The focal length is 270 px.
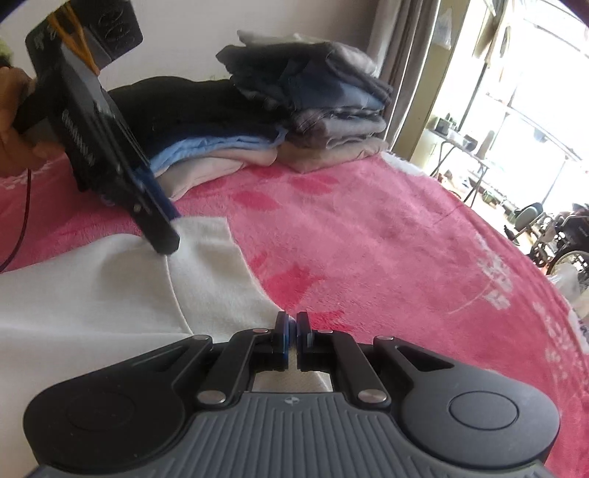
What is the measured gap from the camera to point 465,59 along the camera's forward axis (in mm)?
1264

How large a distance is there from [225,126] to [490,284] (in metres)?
0.383

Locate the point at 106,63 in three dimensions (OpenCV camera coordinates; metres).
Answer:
(-0.151, -0.153, 0.144)

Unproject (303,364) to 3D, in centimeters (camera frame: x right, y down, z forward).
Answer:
(0.4, 4.3, 9.7)

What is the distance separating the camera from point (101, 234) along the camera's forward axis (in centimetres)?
20.1

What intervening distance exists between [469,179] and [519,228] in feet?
2.670

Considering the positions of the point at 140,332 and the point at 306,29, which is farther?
the point at 306,29

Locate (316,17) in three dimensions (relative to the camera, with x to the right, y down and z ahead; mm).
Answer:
(116, -1160, 990)

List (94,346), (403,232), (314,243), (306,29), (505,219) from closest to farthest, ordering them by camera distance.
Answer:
(94,346) < (314,243) < (403,232) < (306,29) < (505,219)

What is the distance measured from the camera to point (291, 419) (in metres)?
0.047

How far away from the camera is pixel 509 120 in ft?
6.161

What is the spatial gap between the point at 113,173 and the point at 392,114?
1528 mm

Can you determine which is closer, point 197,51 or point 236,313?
point 236,313

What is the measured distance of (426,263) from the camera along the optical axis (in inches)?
11.69

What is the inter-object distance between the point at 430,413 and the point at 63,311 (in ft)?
0.681

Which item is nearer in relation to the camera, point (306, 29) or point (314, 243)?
point (314, 243)

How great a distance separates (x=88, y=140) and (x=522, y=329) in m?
0.444

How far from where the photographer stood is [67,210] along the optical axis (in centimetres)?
20.7

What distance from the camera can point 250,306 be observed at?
0.163 metres

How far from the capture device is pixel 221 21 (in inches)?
31.26

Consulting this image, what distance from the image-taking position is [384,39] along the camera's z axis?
101.9 centimetres

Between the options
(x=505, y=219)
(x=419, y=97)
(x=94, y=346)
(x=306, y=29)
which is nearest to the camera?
(x=94, y=346)

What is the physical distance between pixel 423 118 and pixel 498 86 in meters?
1.343
